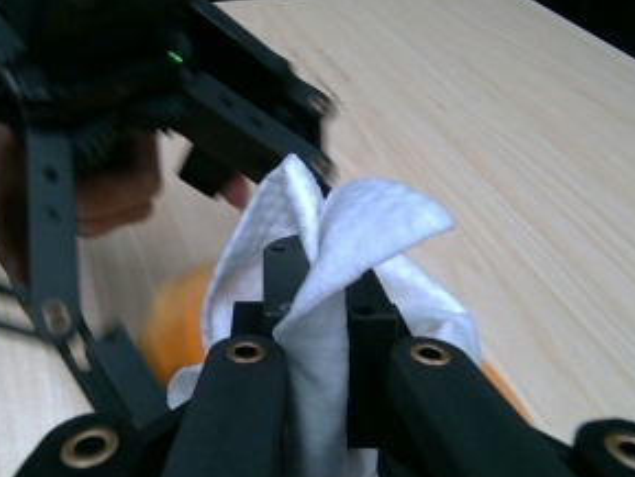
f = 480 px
- Any idea how far the surface at x=84, y=67 is from the surface at x=310, y=196?
Options: 1.5 cm | 0.7 cm | 3.1 cm | 6.4 cm
- 6.4 cm
- Length of the straight line joining the surface at x=302, y=84 and the surface at x=84, y=141?
Options: 6.9 cm | 3.1 cm
- 6.9 cm
- Pick the farther one: the surface at x=455, y=319 or the surface at x=302, y=84.
Options: the surface at x=302, y=84 | the surface at x=455, y=319
- the surface at x=302, y=84
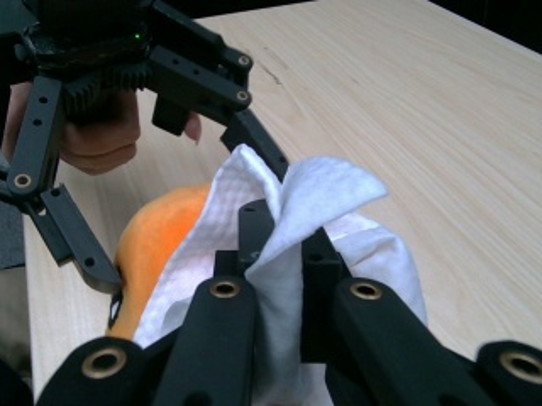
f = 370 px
- Any idea how far the surface at x=92, y=269 is from the surface at x=88, y=327?
Options: 17.5 cm | 9.4 cm | 32.6 cm
- 9.4 cm
- Length of the straight line joining the surface at x=403, y=82 and the surface at x=178, y=166?
Options: 15.4 cm | 27.3 cm
- 27.3 cm
- Pick the farther one: the surface at x=88, y=327 or the surface at x=160, y=46.
Options: the surface at x=160, y=46 | the surface at x=88, y=327
- the surface at x=88, y=327
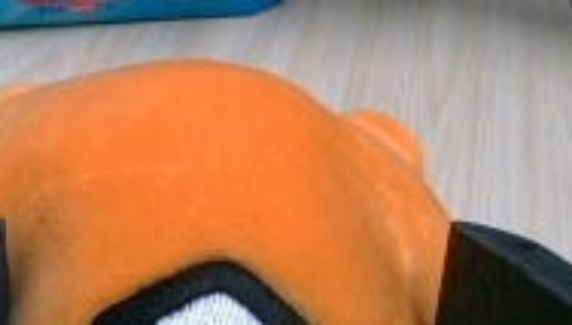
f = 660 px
- Any idea how far the surface at x=552, y=59 is from the surface at x=266, y=156?
Options: 14.1 cm | 3.3 cm | 29.0 cm | 6.8 cm
- 29.0 cm
- Length of the straight line joining the surface at x=521, y=62 and the surface at x=38, y=165?
Options: 29.3 cm | 56.2 cm
- 29.3 cm
- Pick the farther one: the surface at x=181, y=217 or the surface at x=521, y=62.
Options: the surface at x=181, y=217 | the surface at x=521, y=62
- the surface at x=521, y=62
